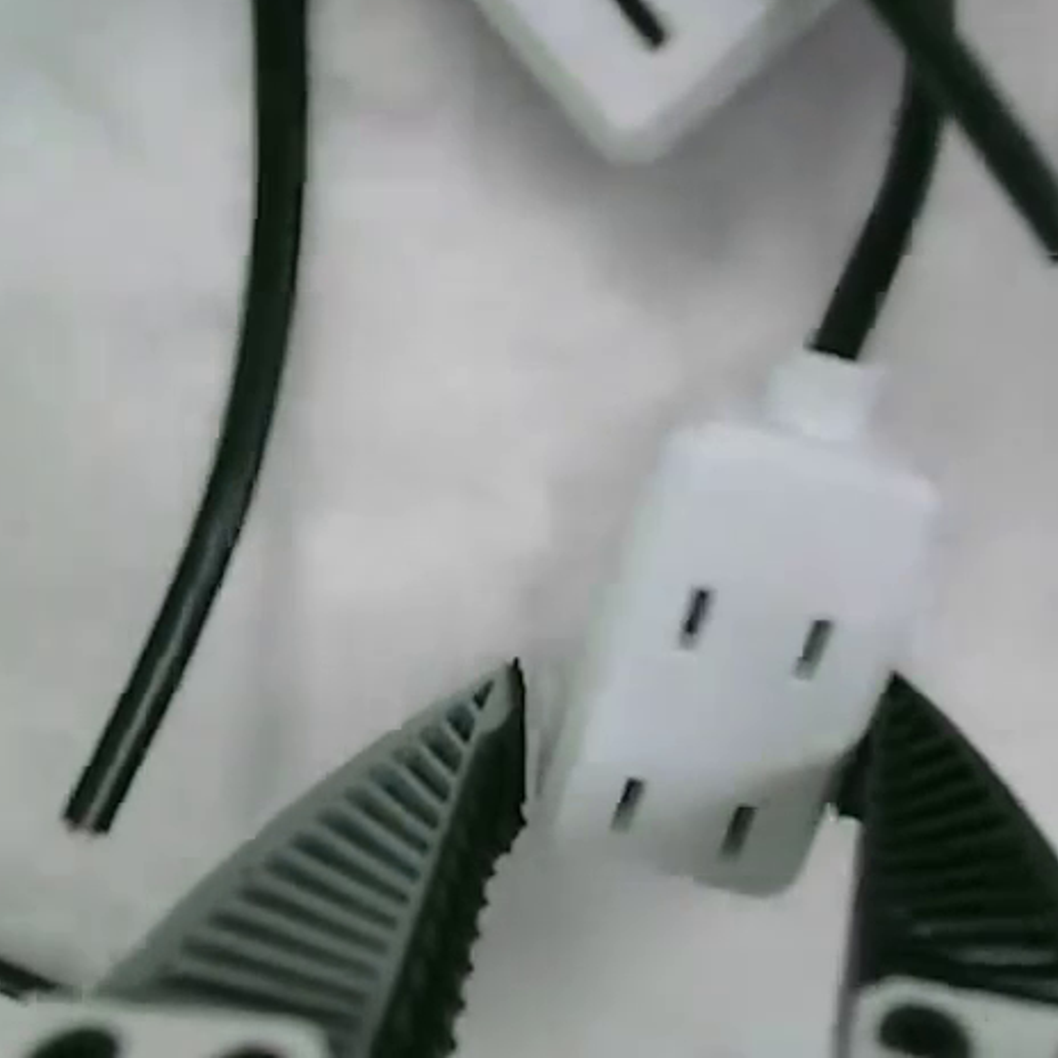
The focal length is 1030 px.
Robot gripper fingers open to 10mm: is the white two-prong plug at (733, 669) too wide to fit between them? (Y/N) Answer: Y.
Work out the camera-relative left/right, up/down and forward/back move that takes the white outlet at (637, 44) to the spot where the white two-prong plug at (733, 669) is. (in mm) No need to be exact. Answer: 11mm right; 53mm down; 22mm forward.
